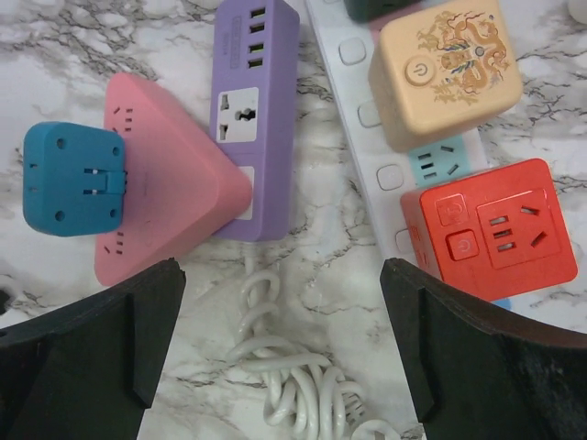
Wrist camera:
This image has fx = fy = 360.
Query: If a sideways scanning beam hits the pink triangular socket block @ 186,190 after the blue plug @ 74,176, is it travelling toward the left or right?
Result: Right
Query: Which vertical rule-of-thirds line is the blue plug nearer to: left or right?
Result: Left
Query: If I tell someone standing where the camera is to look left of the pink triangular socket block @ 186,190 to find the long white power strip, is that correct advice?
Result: No
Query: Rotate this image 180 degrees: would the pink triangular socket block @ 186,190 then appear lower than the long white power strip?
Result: No
